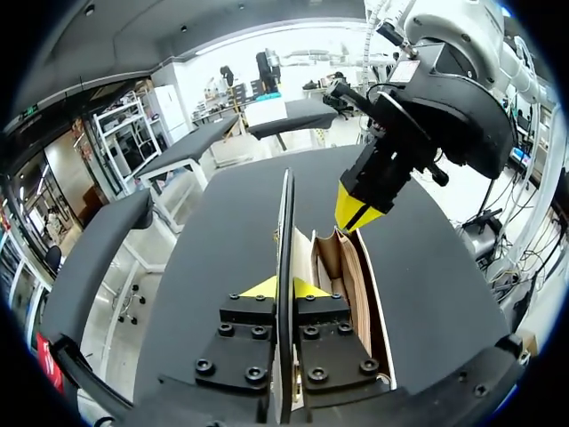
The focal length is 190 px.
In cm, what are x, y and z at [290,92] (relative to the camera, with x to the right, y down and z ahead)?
(16.6, -329.9, 449.0)

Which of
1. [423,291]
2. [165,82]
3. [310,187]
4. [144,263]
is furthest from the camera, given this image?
[165,82]

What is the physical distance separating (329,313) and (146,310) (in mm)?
1677

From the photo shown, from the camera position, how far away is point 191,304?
30.9 cm

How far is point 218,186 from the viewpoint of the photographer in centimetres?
67.2

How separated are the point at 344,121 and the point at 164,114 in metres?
4.187

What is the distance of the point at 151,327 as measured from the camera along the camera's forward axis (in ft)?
0.873

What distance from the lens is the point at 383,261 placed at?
30.2 cm

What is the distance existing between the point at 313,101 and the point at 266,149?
92.5 cm

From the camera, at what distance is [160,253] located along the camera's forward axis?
1592 mm

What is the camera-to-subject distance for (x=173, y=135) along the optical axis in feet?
11.850

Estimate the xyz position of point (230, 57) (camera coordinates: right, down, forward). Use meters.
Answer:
(-1.509, -4.345, 3.813)

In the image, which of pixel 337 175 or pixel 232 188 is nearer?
pixel 337 175

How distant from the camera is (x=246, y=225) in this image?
463mm

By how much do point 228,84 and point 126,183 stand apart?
377.7 centimetres

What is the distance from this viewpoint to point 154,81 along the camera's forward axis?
354.0 centimetres

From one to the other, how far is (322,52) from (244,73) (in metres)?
4.308

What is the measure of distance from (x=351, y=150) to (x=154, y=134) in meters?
4.059

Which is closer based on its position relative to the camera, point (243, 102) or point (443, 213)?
point (443, 213)

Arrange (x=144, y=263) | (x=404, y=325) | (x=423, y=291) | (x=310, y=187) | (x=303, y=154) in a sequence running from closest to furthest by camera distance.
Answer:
(x=404, y=325), (x=423, y=291), (x=310, y=187), (x=303, y=154), (x=144, y=263)

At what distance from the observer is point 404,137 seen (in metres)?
0.109

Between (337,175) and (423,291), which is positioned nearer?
(423,291)

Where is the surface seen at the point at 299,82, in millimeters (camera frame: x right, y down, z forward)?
(410, -3569, 4299)
